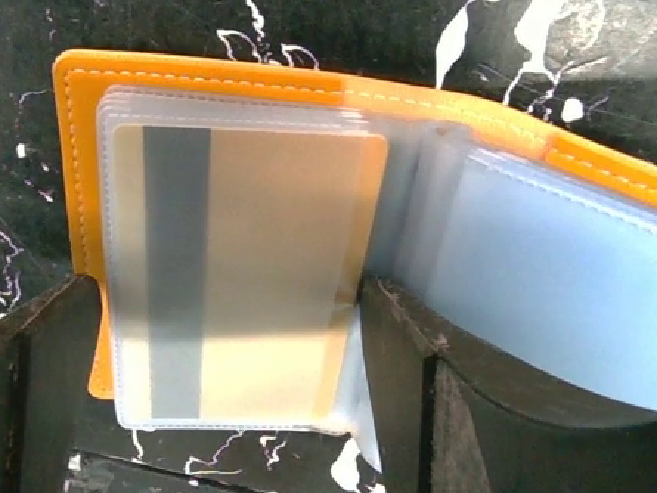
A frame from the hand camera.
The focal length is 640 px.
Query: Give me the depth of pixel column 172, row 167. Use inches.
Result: 4.7 inches
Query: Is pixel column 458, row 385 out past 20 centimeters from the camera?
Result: no
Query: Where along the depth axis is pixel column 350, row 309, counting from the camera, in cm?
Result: 14.6 centimeters
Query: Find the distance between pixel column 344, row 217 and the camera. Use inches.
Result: 5.2 inches
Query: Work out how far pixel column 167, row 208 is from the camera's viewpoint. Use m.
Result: 0.126 meters
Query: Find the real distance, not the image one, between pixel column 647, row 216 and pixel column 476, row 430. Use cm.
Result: 5.9 centimeters
